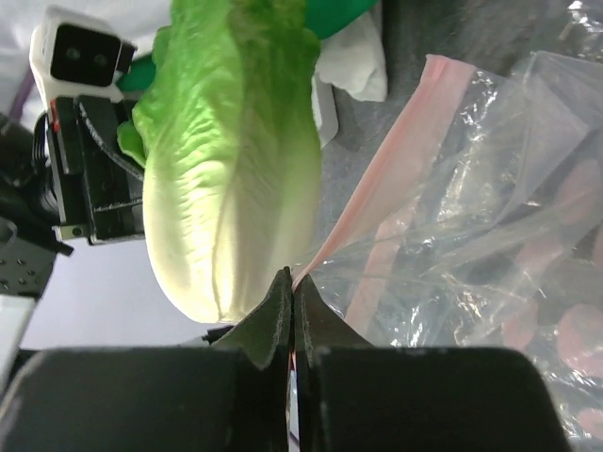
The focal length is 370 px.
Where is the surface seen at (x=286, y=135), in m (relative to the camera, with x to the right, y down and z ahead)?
(-0.006, -0.044, 0.178)

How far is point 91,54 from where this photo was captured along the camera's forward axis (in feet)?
0.839

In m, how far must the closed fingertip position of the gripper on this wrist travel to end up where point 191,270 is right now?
0.050

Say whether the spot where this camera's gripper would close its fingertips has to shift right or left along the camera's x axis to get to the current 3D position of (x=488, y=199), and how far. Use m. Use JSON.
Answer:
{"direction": "right", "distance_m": 0.118}

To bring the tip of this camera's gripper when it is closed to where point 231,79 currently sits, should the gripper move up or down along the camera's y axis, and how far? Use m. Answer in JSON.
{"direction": "up", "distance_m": 0.086}

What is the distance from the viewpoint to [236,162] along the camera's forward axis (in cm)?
16.2

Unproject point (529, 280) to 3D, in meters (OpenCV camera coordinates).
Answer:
(0.132, 0.030, 0.209)

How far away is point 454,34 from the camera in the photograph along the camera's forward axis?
0.734 feet

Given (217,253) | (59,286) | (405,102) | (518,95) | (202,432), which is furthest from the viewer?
(59,286)

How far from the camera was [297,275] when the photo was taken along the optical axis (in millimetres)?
137

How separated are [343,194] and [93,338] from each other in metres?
0.722

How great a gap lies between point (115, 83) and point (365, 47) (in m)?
0.197

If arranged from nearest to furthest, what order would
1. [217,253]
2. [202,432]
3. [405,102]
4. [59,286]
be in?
[202,432], [217,253], [405,102], [59,286]

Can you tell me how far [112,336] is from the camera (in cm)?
82.4

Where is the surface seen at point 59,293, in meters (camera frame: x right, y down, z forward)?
(-0.520, 0.144, 0.792)

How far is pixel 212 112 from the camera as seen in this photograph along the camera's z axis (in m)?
0.164

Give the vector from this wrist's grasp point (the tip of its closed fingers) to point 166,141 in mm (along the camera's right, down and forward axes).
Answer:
(-62, -61, 26)

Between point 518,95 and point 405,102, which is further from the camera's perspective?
point 405,102

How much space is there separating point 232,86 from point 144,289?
2.444 ft

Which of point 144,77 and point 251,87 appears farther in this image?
point 144,77

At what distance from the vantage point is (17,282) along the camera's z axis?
0.326m

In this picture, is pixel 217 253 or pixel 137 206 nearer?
pixel 217 253

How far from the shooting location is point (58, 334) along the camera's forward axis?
0.810 m

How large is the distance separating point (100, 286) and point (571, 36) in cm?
87.1

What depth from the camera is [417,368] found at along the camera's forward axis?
33 millimetres

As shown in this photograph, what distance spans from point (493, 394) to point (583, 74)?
185 millimetres
